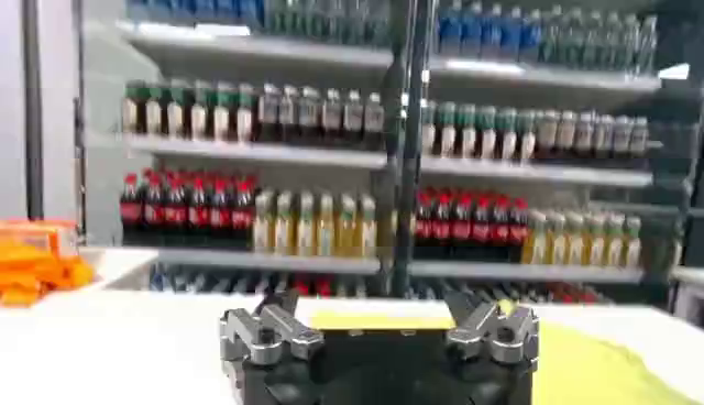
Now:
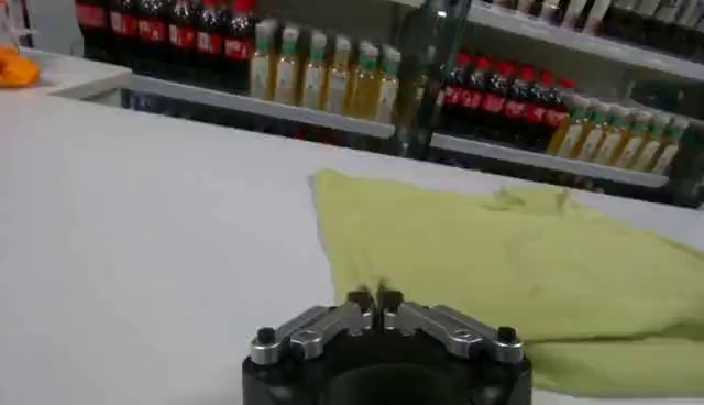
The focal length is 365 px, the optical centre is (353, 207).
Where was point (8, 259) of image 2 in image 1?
out of view
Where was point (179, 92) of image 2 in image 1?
[196, 259]
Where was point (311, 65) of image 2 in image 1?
[303, 222]
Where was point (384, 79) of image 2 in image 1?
[364, 225]
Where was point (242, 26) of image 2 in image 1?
[245, 201]
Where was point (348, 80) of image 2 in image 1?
[334, 230]
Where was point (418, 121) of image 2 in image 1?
[397, 255]
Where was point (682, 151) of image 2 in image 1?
[644, 244]
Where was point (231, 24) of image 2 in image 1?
[237, 201]
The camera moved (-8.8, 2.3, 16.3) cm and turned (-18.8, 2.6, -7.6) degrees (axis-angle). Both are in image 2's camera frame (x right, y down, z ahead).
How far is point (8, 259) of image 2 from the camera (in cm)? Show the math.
Same point in image 1: out of view, so can't triangulate
Depth ≈ 22.4 cm
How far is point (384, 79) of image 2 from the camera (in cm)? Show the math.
Same point in image 1: (364, 225)
Lens distortion: small
Corrected for the turn = (364, 225) rotated by (18.8, -2.6, 7.6) degrees = (353, 103)
Disparity in x = 353 - 384 = -31 px
Pixels from centre = 353 - 353 = 0 px
Depth = (focal length · move right - pixels from centre · move ahead) / disparity = (365 · (-8.8) - 0 · 16.3) / (-31) = (-3212 - 0) / (-31) = -3212 / (-31) = 103.6 cm
